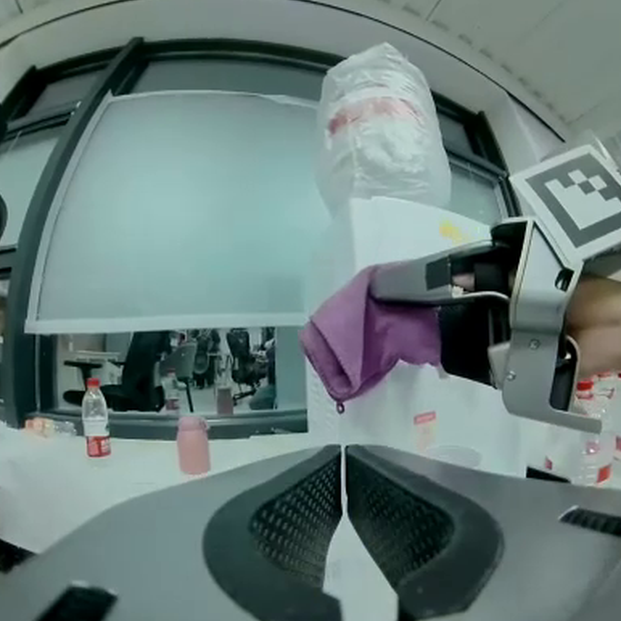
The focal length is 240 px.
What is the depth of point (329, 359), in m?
0.187
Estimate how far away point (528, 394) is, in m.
0.107
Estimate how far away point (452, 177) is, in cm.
127.2
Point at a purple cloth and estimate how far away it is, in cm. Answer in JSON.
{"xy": [356, 340], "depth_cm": 18.5}
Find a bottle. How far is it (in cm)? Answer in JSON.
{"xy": [192, 440], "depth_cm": 47.8}
